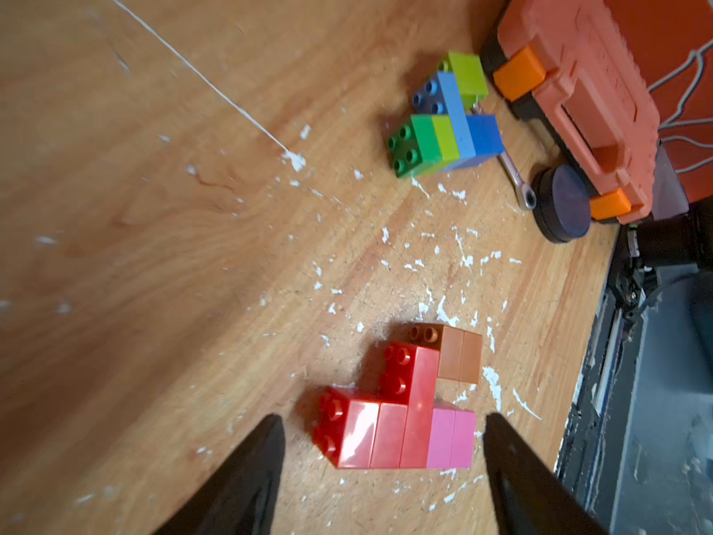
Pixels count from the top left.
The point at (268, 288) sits 0.17 m from the camera.
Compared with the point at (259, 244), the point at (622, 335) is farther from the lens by 0.12 m.
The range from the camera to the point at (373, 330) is 0.19 m.
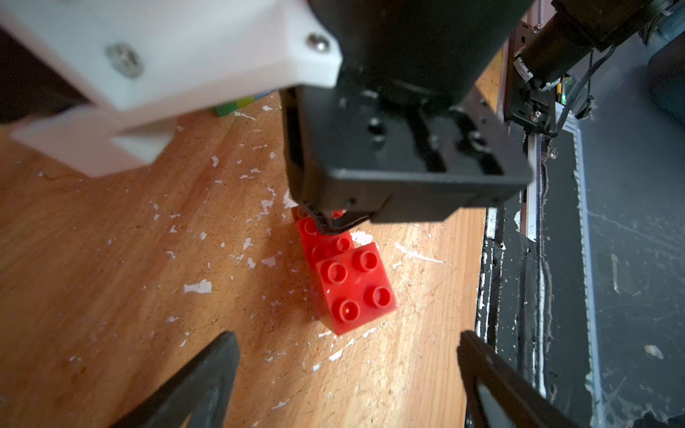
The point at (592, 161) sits 0.24 m from the camera.
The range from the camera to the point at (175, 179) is 0.15 m.
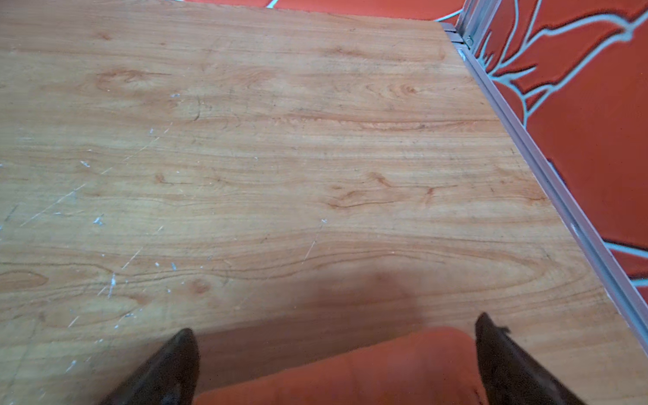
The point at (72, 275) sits 0.17 m from the camera.
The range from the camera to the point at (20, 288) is 0.17 m.
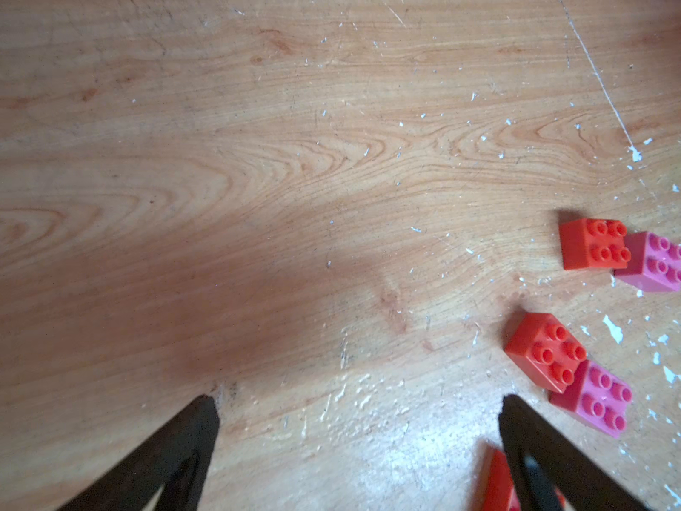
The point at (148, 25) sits 0.18 m from the camera.
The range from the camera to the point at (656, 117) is 0.23 m.
